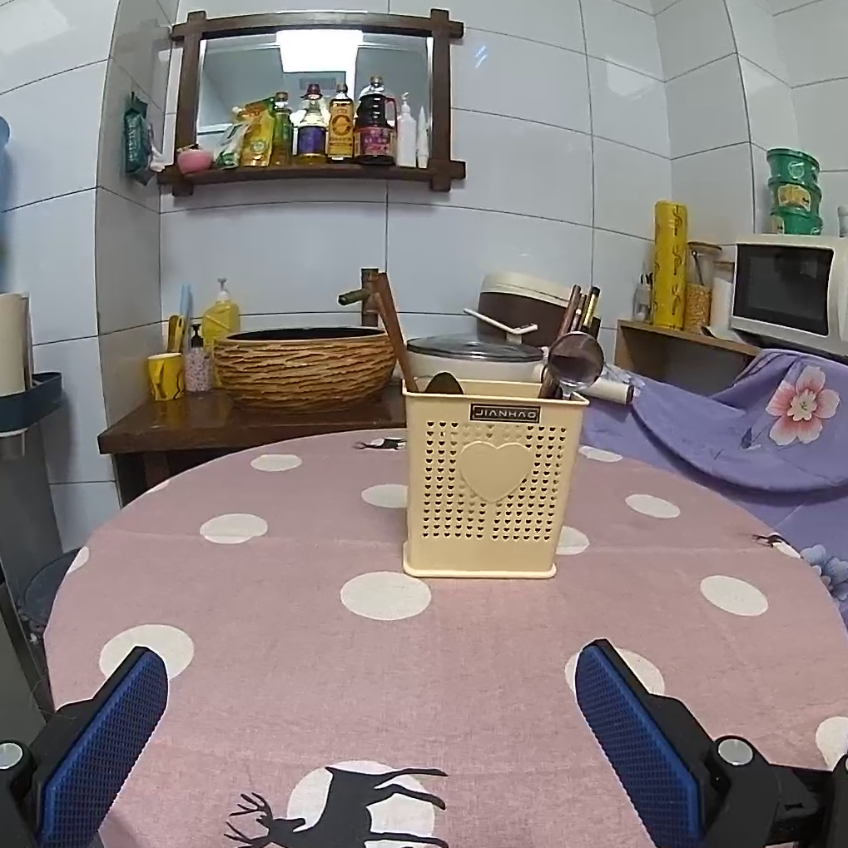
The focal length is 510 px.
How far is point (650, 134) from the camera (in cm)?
110.0
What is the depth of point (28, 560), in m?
0.848
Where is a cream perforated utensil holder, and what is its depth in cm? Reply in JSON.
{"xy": [491, 453], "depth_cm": 38.0}
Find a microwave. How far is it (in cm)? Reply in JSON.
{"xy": [791, 300], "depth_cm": 75.5}
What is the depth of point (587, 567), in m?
0.438
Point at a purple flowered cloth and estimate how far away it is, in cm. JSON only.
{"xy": [810, 476], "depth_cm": 60.4}
